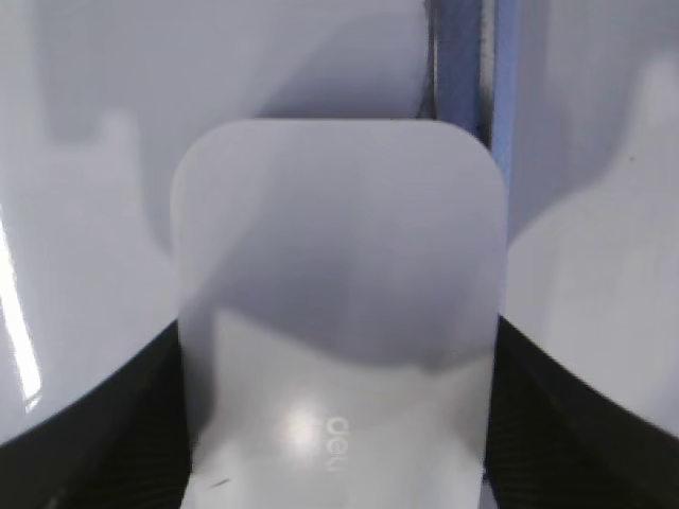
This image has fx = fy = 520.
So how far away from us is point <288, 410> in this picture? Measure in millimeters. 102 mm
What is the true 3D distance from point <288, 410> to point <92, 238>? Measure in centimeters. 6.9 cm
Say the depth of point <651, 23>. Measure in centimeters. 12.4 cm
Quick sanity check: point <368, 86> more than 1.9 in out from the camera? yes
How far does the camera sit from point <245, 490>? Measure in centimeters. 10.5 cm
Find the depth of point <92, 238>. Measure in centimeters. 13.2 cm
